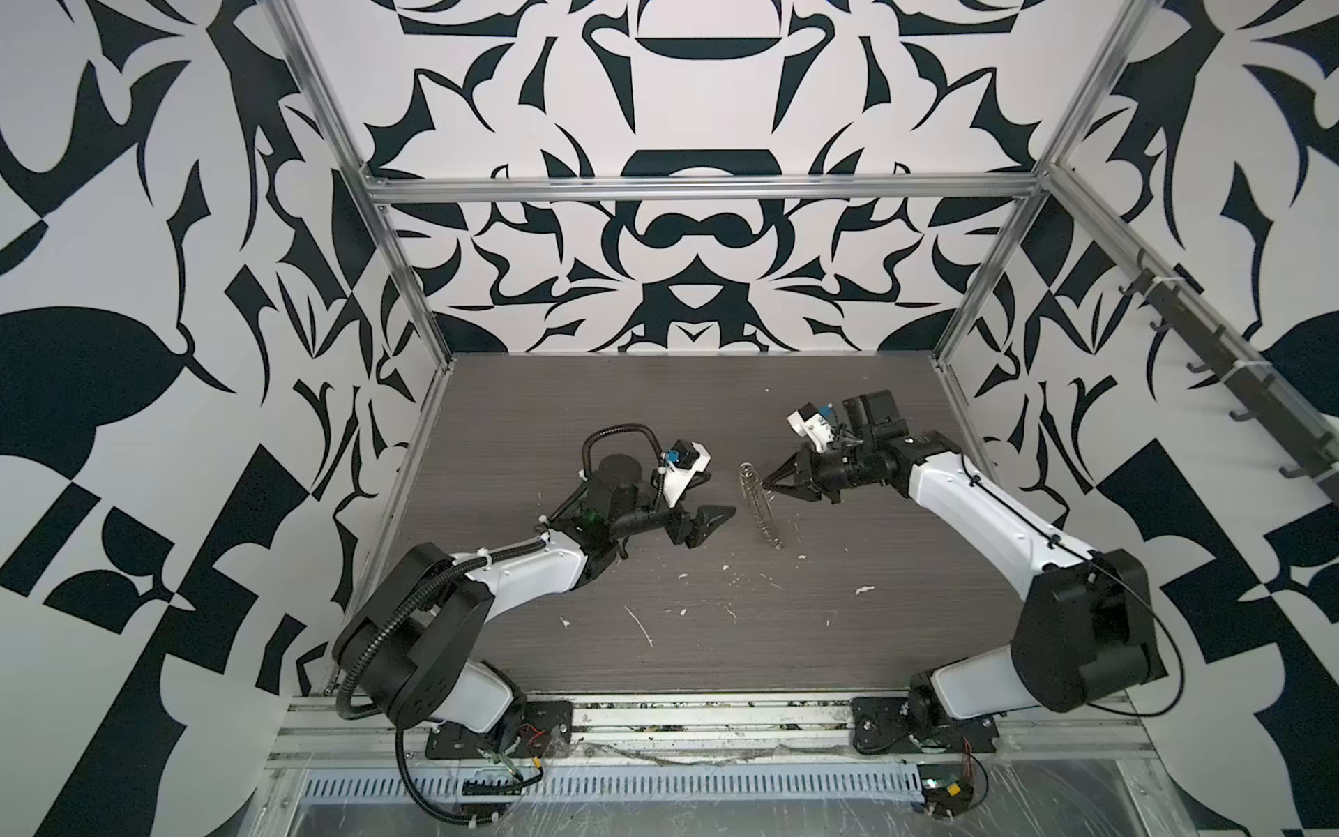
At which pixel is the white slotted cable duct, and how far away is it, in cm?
(830, 780), 72.2 cm
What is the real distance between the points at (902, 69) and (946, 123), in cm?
12.7
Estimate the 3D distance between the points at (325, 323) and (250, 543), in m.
0.358
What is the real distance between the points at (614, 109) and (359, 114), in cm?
41.7
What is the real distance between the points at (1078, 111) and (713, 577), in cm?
95.2
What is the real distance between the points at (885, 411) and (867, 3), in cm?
58.3
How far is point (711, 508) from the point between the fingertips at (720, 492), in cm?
7.0
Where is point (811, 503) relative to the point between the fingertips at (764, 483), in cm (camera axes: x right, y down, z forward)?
6.3, 2.5, -3.7
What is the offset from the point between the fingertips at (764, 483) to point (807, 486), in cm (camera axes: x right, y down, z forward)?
4.2, -0.9, -9.3
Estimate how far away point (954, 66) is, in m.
0.816
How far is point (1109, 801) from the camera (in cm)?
71.2
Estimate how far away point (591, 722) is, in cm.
76.7
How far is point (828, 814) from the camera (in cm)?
69.4
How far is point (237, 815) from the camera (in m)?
0.683
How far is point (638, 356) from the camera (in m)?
1.255
